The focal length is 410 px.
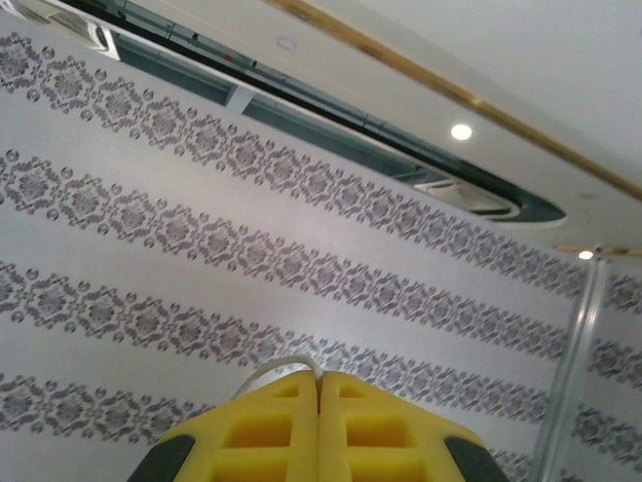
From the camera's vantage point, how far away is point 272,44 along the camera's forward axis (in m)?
2.576

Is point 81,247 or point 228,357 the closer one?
point 81,247

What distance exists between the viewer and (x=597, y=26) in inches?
64.18

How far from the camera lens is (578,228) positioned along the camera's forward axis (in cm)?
405.4

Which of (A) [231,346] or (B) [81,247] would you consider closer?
(B) [81,247]

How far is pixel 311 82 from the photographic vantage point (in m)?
2.886

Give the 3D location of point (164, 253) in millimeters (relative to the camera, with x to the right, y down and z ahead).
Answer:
(-217, 17, 558)

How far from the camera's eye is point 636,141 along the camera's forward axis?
91.93 inches

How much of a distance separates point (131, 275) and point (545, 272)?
0.762 meters

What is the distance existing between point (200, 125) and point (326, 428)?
562mm

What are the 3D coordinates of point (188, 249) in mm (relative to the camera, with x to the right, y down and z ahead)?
(-188, 12, 569)

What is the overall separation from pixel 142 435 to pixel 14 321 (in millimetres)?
226

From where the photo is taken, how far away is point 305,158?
2.061 ft

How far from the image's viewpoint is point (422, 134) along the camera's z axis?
123.18 inches

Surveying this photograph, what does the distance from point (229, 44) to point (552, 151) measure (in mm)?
2308

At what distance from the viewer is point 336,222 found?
65.4cm

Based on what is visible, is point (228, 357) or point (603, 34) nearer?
point (228, 357)

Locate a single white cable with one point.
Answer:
(292, 359)
